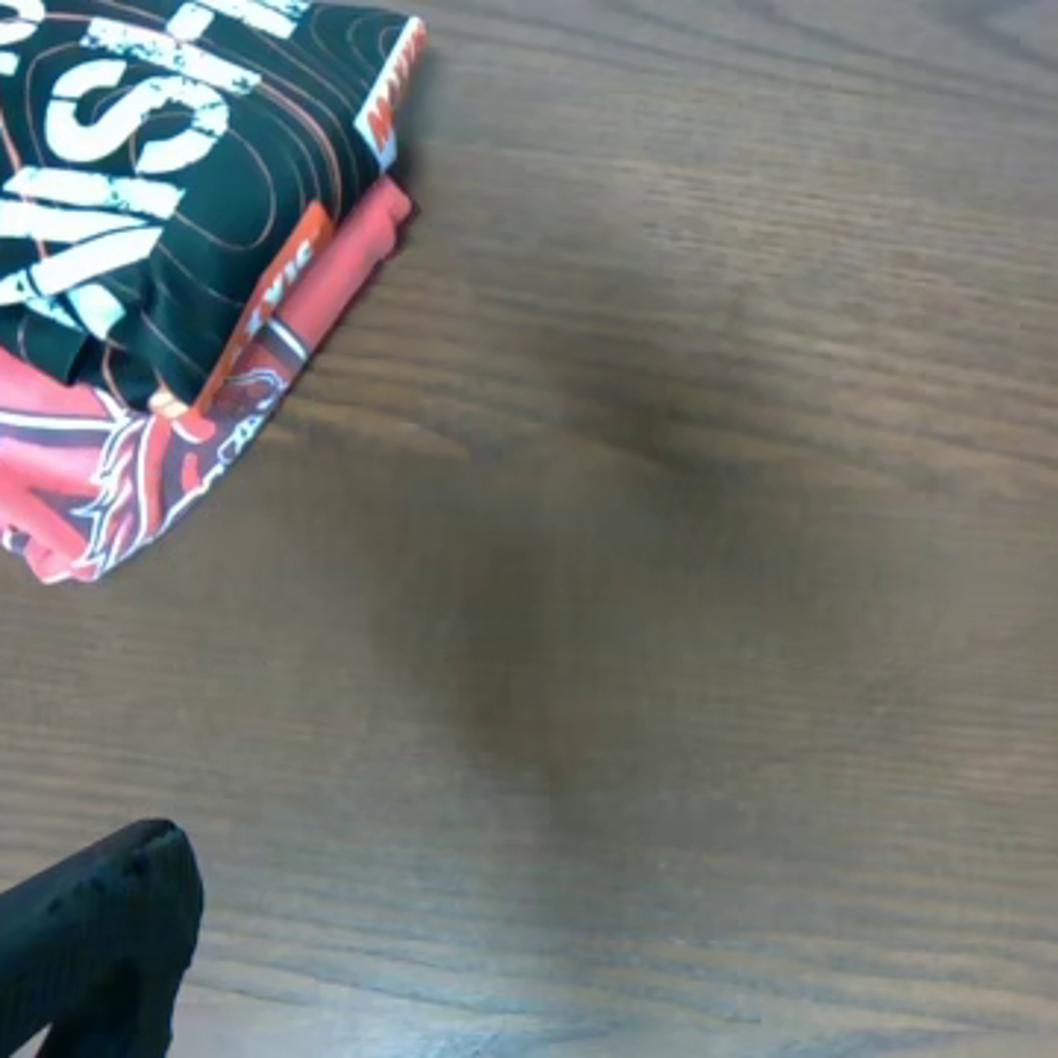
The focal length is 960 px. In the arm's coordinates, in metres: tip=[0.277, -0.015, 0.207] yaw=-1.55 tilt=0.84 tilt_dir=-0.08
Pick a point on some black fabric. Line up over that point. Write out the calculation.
Black fabric: pixel (45, 166)
Where the gripper would land: (567, 900)
Offset right in the image ~ -0.165 m
Offset up in the image ~ 0.197 m
Image right, in the arm's axes = (cos(yaw), sin(yaw)) = (cos(-1.55), sin(-1.55)) = (0.021, -1.000)
Image up, in the arm's axes = (-sin(yaw), cos(yaw)) = (1.000, 0.021)
Move = offset right * image right + offset up * image up = -0.165 * (0.021, -1.000) + 0.197 * (1.000, 0.021) = (0.194, 0.169) m
New position = tip + move = (0.277, -0.015) + (0.194, 0.169) = (0.471, 0.154) m
Length of the move = sqrt(0.194**2 + 0.169**2) = 0.257 m
Lined up already (within 0.02 m)? 0.257 >= 0.02, so no
